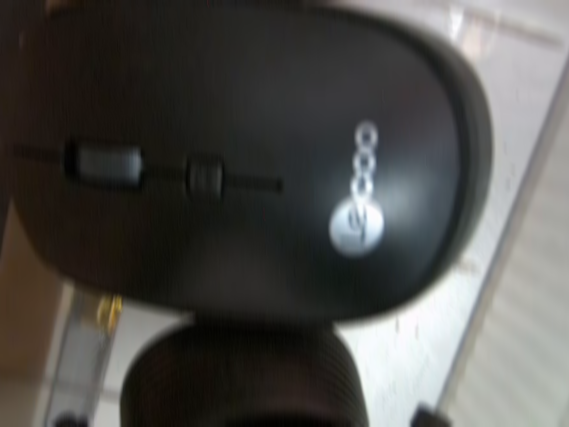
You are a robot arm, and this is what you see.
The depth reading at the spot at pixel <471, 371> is 21.9 cm.
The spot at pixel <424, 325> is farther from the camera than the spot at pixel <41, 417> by 7.5 cm.
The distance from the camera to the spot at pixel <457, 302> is 21.1 cm.
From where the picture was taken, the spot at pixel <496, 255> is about 20.7 cm away.
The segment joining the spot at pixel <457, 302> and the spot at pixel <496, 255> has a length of 2.6 cm.
